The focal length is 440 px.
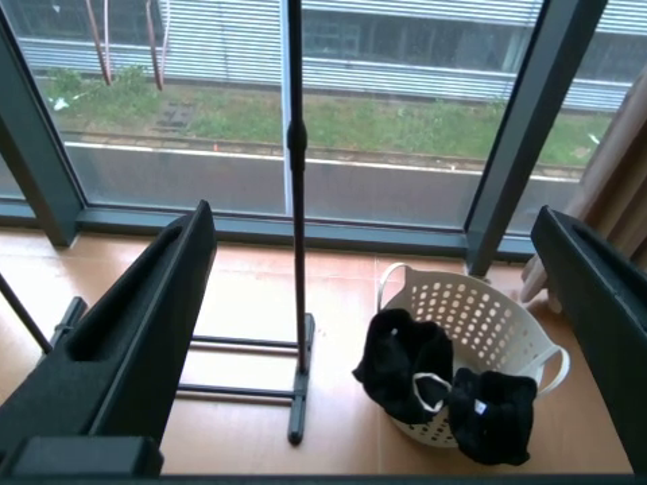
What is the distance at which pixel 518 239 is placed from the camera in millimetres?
1552

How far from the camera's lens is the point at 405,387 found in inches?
36.21

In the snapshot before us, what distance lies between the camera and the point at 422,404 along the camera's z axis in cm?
92.4

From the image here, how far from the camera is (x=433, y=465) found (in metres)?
1.112
